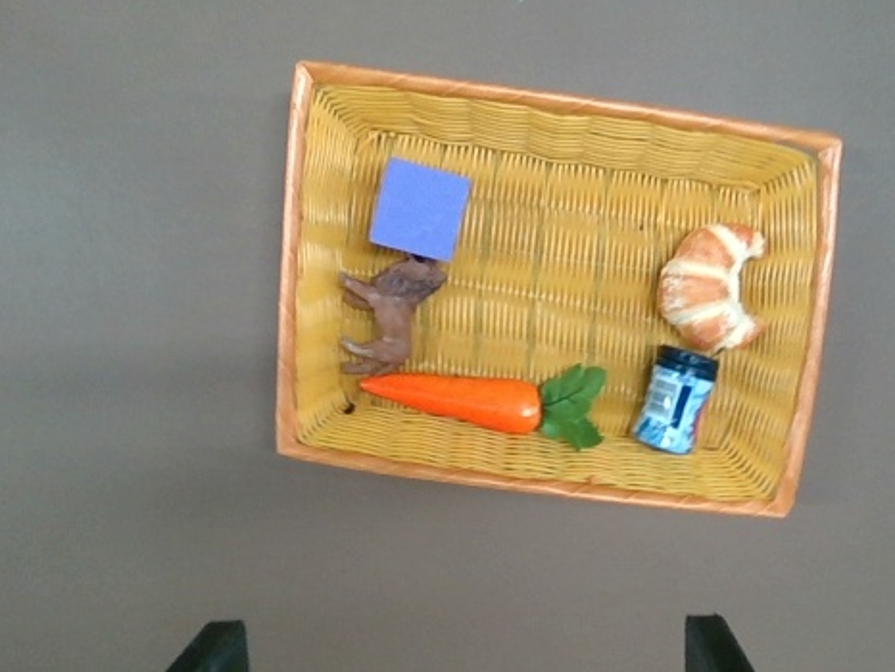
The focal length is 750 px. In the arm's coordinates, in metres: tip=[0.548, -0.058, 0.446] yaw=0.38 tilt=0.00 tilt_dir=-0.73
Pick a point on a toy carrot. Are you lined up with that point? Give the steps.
Toy carrot: pixel (504, 404)
Spot straight below the gripper: (499, 366)
Gap right in the picture ≈ 0.004 m
Gap up in the picture ≈ -0.026 m
Picture right, in the arm's axes = (cos(yaw), sin(yaw)) = (cos(0.38), sin(0.38)) = (0.929, 0.371)
Picture up, in the arm's axes = (-sin(yaw), cos(yaw)) = (-0.371, 0.929)
Move = gap right × picture right + gap up × picture up = 0.004 × (0.929, 0.371) + (-0.026) × (-0.371, 0.929) = (0.013, -0.023) m
Target = tip + move = (0.548, -0.058) + (0.013, -0.023) = (0.561, -0.081) m
Length of the move = √(0.013² + (-0.023)²) = 0.026 m
Lined up (within 0.02 m)? 0.026 ≥ 0.02, so no
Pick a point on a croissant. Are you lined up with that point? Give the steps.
Croissant: pixel (700, 279)
Spot straight below the gripper: (499, 366)
Gap right in the picture ≈ 0.151 m
Gap up in the picture ≈ 0.069 m
Picture right, in the arm's axes = (cos(yaw), sin(yaw)) = (cos(0.38), sin(0.38)) = (0.929, 0.371)
Picture up, in the arm's axes = (-sin(yaw), cos(yaw)) = (-0.371, 0.929)
Move = gap right × picture right + gap up × picture up = 0.151 × (0.929, 0.371) + 0.069 × (-0.371, 0.929) = (0.115, 0.120) m
Target = tip + move = (0.548, -0.058) + (0.115, 0.120) = (0.663, 0.062) m
Length of the move = √(0.115² + 0.120²) = 0.166 m
Lined up (within 0.02 m)? 0.166 ≥ 0.02, so no
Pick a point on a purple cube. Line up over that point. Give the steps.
Purple cube: pixel (423, 200)
Spot straight below the gripper: (499, 366)
Gap right in the picture ≈ -0.051 m
Gap up in the picture ≈ 0.127 m
Picture right, in the arm's axes = (cos(yaw), sin(yaw)) = (cos(0.38), sin(0.38)) = (0.929, 0.371)
Picture up, in the arm's axes = (-sin(yaw), cos(yaw)) = (-0.371, 0.929)
Move = gap right × picture right + gap up × picture up = -0.051 × (0.929, 0.371) + 0.127 × (-0.371, 0.929) = (-0.094, 0.099) m
Target = tip + move = (0.548, -0.058) + (-0.094, 0.099) = (0.454, 0.041) m
Length of the move = √((-0.094)² + 0.099²) = 0.137 m
Lined up before the move (within 0.02 m)? 0.137 ≥ 0.02, so no
